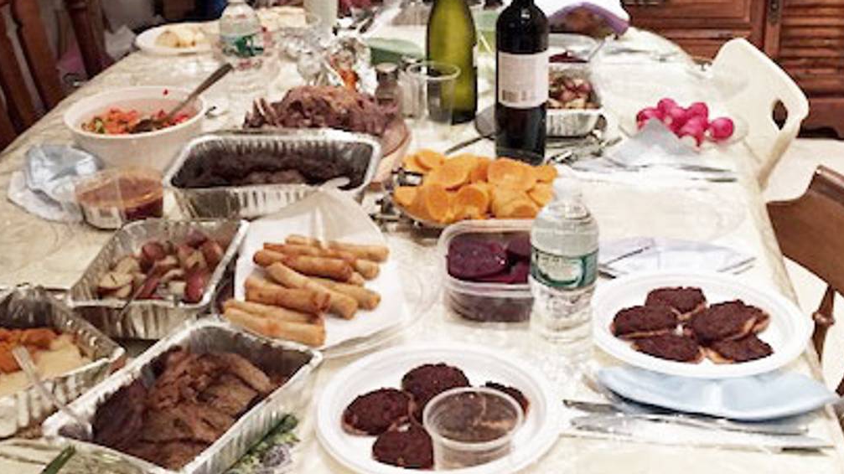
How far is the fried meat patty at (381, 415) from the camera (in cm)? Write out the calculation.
Edges: (342, 426), (410, 400)
Real size ≈ 6.8 cm
Size in pixels = √((410 - 342)² + (426 - 400)²) = 73 px
Focal length ≈ 1100 px
Depth = focal length × real size / size in pixels = 1100 × 6.8 / 73 = 102.5 cm
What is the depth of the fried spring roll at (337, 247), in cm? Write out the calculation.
Edges: (286, 243), (390, 254)
Real size ≈ 12.1 cm
Size in pixels = √((390 - 286)² + (254 - 243)²) = 105 px
Depth = focal length × real size / size in pixels = 1100 × 12.1 / 105 = 126.8 cm
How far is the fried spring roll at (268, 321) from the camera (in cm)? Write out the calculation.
Edges: (223, 312), (325, 335)
Real size ≈ 10.7 cm
Size in pixels = √((325 - 223)² + (335 - 312)²) = 105 px
Depth = focal length × real size / size in pixels = 1100 × 10.7 / 105 = 112.1 cm
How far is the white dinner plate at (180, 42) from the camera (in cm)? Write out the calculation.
Edges: (135, 40), (216, 40)
Real size ≈ 16.8 cm
Size in pixels = 216 - 135 = 81 px
Depth = focal length × real size / size in pixels = 1100 × 16.8 / 81 = 228.1 cm
